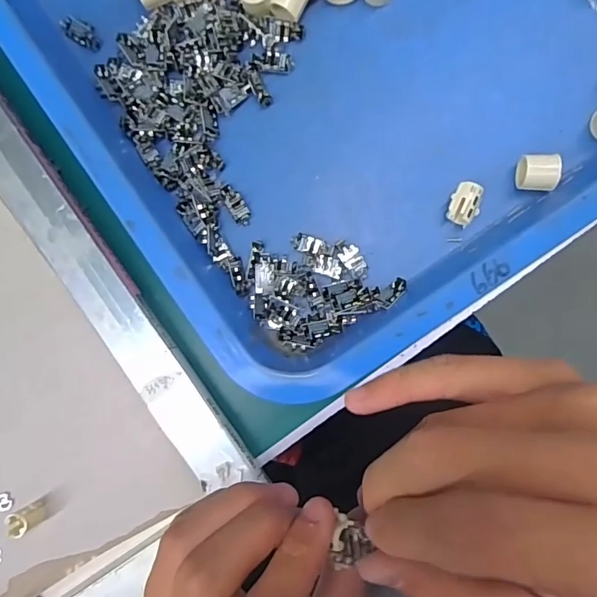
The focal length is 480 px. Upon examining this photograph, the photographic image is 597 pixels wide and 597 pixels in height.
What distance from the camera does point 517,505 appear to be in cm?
12.1

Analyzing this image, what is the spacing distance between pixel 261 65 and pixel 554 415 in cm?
25.0

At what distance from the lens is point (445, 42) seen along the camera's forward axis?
29.4 cm

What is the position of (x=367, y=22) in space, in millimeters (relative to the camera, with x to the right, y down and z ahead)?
(41, -160, 295)

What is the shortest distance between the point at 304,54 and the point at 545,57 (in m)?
0.14

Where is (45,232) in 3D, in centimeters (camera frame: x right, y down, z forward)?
(-14.7, -3.7, 29.0)

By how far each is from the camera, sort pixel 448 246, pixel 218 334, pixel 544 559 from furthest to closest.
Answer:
pixel 448 246
pixel 218 334
pixel 544 559

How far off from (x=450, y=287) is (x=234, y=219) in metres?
0.13

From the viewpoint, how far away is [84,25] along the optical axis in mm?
312

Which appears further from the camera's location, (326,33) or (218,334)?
(326,33)

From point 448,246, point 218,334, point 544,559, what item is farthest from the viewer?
point 448,246

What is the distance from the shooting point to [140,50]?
11.93 inches

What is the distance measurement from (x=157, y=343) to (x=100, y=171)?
0.10 m

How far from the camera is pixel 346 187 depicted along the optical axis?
0.972ft

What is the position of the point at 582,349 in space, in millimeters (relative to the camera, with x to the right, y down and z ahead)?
(636, 117, 1054)

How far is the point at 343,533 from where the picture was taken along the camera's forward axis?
6.43 inches

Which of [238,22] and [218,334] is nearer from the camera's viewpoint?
[218,334]

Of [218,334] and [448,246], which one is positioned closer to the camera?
[218,334]

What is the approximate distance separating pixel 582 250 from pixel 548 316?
0.519ft

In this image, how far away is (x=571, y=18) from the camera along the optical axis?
0.950 feet

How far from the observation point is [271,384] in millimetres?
256

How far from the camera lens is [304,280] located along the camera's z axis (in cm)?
29.0

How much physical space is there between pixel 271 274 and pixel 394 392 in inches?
5.30
